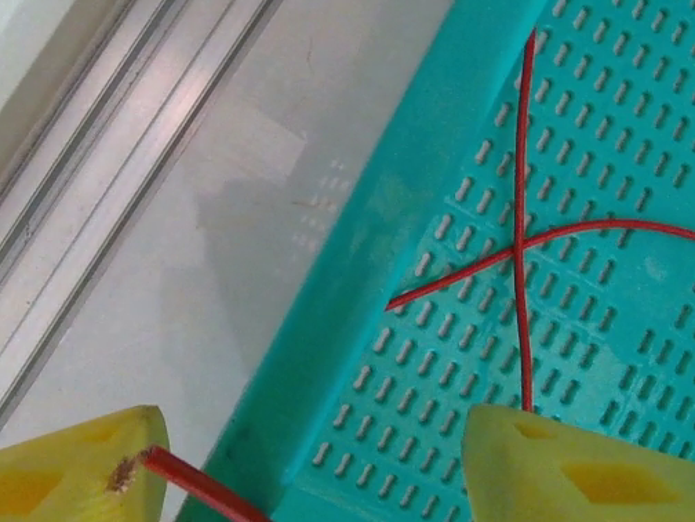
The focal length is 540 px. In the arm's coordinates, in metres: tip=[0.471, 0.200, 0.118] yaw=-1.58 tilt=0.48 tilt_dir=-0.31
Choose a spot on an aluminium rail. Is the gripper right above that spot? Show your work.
Aluminium rail: pixel (72, 163)
Going straight down, the gripper lands at: (316, 433)
Gap right in the picture: about -0.069 m
Gap up in the picture: about 0.059 m
Picture right, in the arm's axes = (cos(yaw), sin(yaw)) = (cos(-1.58), sin(-1.58)) = (-0.009, -1.000)
Picture up, in the arm's axes = (-sin(yaw), cos(yaw)) = (1.000, -0.009)
Move = gap right * picture right + gap up * picture up = -0.069 * (-0.009, -1.000) + 0.059 * (1.000, -0.009) = (0.060, 0.068) m
Target = tip + move = (0.471, 0.200) + (0.060, 0.068) = (0.531, 0.268) m
Distance to move = sqrt(0.060^2 + 0.068^2) = 0.091 m
Lined up (within 0.02 m)? 0.091 >= 0.02, so no
